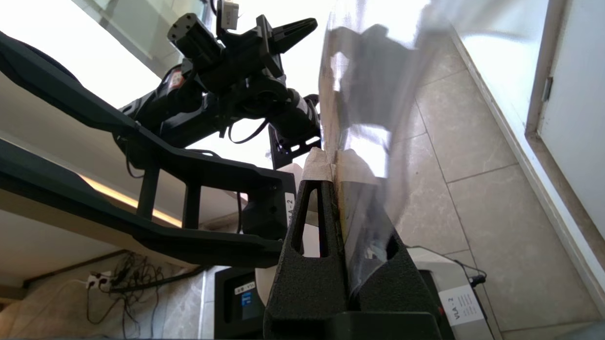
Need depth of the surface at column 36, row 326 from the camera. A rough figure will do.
Approximately 232 cm.
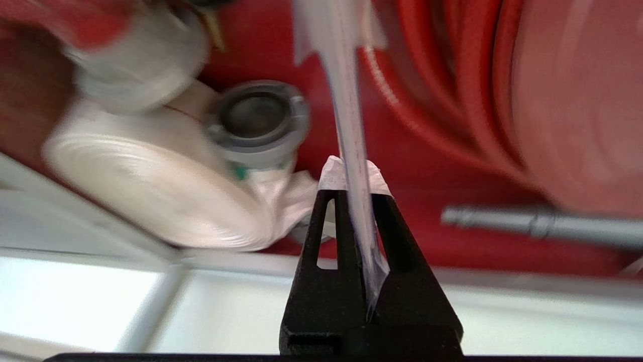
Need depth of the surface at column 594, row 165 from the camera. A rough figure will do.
Approximately 19 cm.
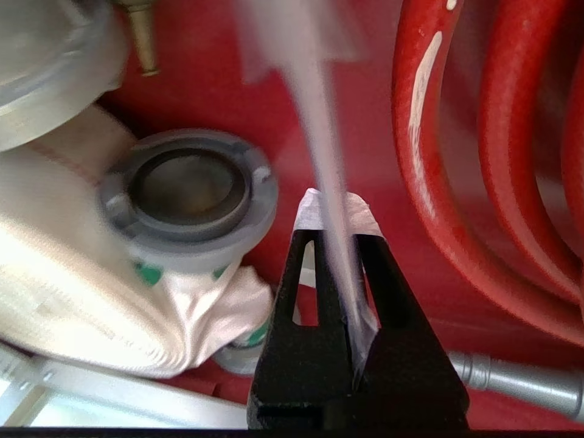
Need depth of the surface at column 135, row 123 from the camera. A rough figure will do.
Approximately 29 cm.
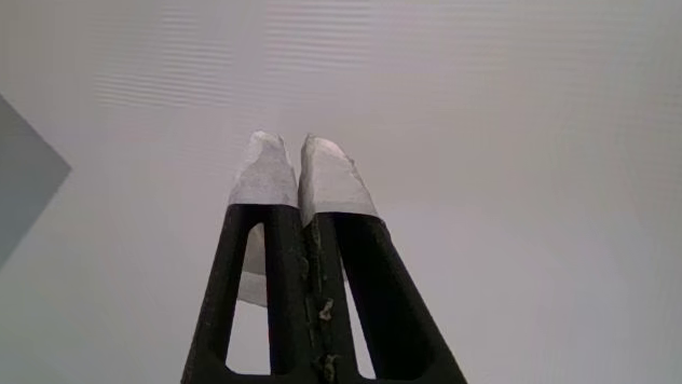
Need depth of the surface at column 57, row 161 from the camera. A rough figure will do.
Approximately 27 cm.
